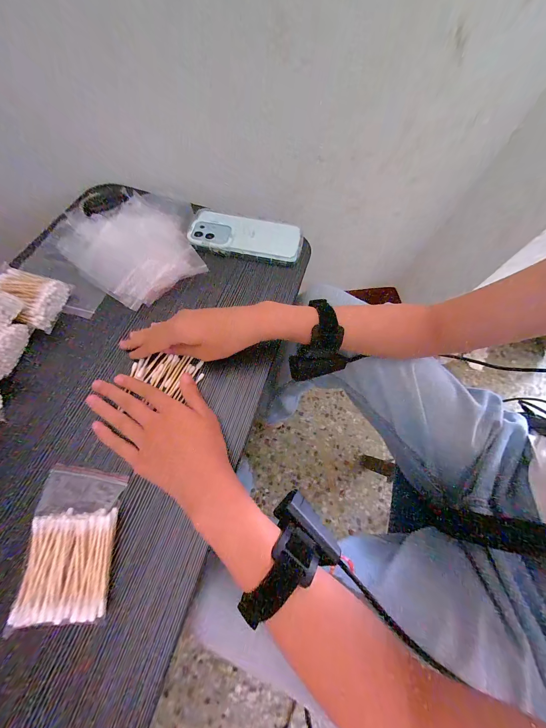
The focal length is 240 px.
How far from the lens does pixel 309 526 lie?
0.24 meters

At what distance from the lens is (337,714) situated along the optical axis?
0.17 m

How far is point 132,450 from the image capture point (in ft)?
0.78

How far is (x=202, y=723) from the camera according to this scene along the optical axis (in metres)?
0.51

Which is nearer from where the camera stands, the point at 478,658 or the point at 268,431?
the point at 478,658

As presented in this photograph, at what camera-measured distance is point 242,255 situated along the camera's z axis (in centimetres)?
35.4

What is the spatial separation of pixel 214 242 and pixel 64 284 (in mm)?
194

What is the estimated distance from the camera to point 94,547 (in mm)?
206

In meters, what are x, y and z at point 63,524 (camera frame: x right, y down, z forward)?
(-0.179, 0.137, 0.207)

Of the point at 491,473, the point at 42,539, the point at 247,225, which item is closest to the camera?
the point at 42,539

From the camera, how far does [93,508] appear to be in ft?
0.72

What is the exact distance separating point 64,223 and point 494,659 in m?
0.69

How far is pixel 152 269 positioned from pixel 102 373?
14.5 centimetres

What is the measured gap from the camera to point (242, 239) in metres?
0.36

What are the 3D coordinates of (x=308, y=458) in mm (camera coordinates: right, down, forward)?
(105, 280, 719)

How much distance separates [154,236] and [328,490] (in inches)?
28.37

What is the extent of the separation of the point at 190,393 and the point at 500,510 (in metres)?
0.37

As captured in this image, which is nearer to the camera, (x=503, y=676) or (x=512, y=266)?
(x=503, y=676)

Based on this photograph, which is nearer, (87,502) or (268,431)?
(87,502)

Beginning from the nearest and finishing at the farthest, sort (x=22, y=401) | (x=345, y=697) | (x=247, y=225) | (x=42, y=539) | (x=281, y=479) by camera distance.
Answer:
(x=345, y=697) < (x=42, y=539) < (x=22, y=401) < (x=247, y=225) < (x=281, y=479)

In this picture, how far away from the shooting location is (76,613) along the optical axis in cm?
18.7

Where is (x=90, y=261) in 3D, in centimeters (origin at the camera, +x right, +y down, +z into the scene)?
(-23.9, -13.4, 31.8)

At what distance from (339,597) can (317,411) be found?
1.866 feet
